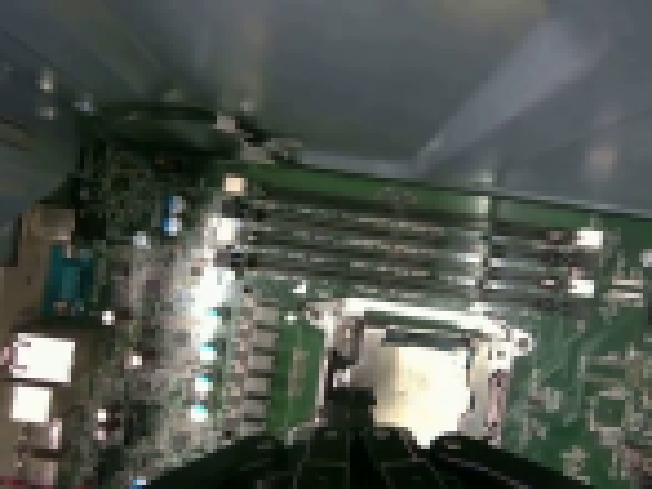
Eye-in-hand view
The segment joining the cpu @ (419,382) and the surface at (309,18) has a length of 0.15 metres.
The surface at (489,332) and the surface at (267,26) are 0.16 metres apart.
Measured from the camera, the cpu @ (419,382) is 0.17 metres away.
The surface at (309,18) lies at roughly 0.07 metres from the camera.
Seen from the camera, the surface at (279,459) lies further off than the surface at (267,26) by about 0.03 metres.
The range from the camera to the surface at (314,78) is 0.10 metres.
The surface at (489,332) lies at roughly 0.18 metres from the camera.
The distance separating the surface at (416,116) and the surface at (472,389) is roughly 0.12 metres.
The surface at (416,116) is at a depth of 0.11 metres.
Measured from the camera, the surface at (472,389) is 0.18 metres away.
